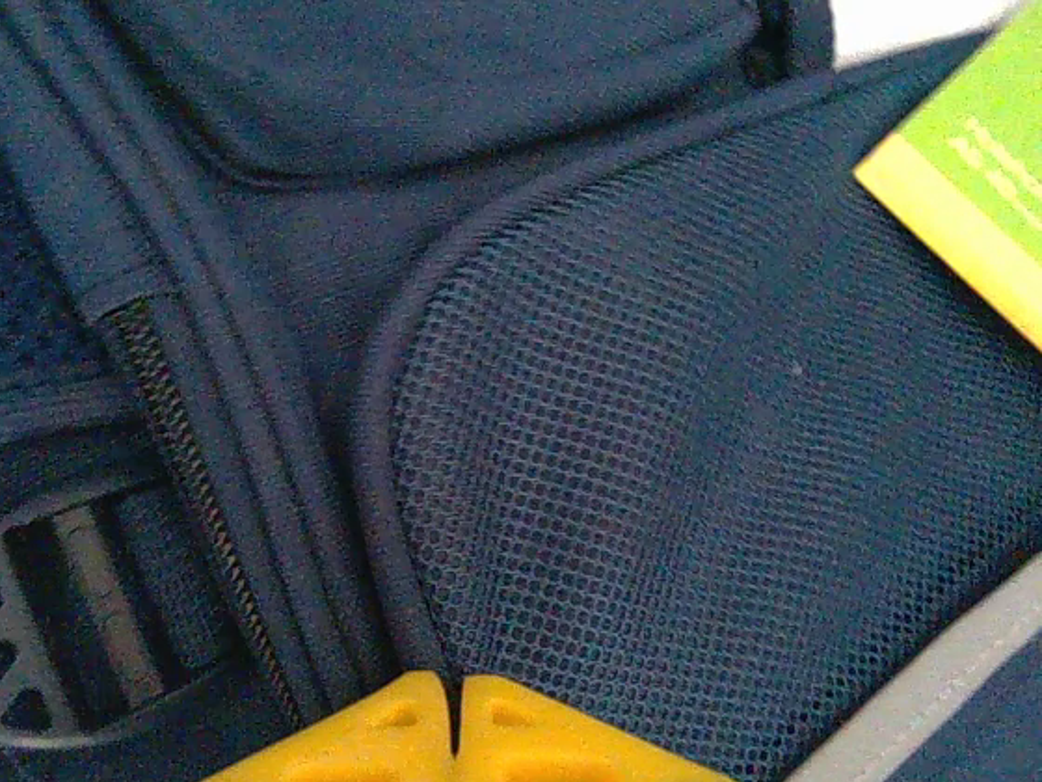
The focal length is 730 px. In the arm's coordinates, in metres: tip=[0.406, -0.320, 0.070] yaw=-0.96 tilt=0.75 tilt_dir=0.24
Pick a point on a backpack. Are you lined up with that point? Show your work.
Backpack: at (689, 429)
Going straight down, the gripper lands at: (457, 712)
Offset right in the image ≈ 0.039 m
Offset up in the image ≈ 0.040 m
Image right, in the arm's axes = (cos(yaw), sin(yaw)) = (cos(-0.96), sin(-0.96)) = (0.574, -0.819)
Image up, in the arm's axes = (-sin(yaw), cos(yaw)) = (0.819, 0.574)
Move = offset right × image right + offset up × image up = 0.039 × (0.574, -0.819) + 0.040 × (0.819, 0.574) = (0.055, -0.009) m
Target = tip + move = (0.406, -0.320) + (0.055, -0.009) = (0.461, -0.329) m
Distance to move = √(0.055² + (-0.009)²) = 0.056 m
Lined up (within 0.02 m)? 0.056 ≥ 0.02, so no
